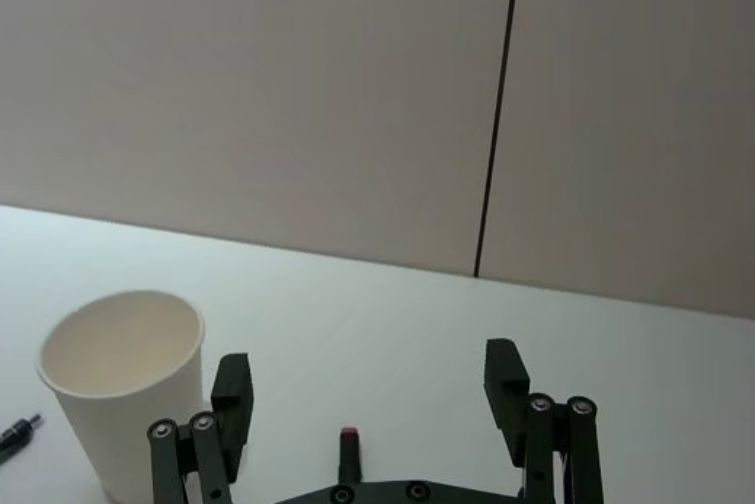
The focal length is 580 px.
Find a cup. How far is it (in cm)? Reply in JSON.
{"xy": [120, 366], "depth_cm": 36.0}
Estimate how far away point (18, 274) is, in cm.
57.7
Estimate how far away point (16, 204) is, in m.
0.693
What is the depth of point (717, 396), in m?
0.454
